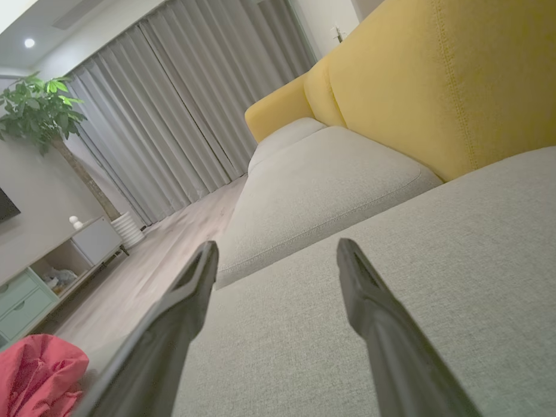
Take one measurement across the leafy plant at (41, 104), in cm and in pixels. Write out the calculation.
True size ≈ 66.2 cm
Edges: (34, 147), (45, 81)
Size in the image = √((45 − 34)² + (147 − 81)²) = 67 px
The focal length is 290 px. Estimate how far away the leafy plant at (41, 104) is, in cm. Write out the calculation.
Distance = focal length × true size ÷ size in the image = 290 × 66.2 ÷ 67 = 286.5 cm
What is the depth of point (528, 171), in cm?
36.8
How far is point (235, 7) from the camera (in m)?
3.121
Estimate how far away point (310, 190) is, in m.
0.736
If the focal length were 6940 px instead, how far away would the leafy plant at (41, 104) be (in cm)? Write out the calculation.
Distance = focal length × true size ÷ size in the image = 6940 × 66.2 ÷ 67 = 6857.1 cm
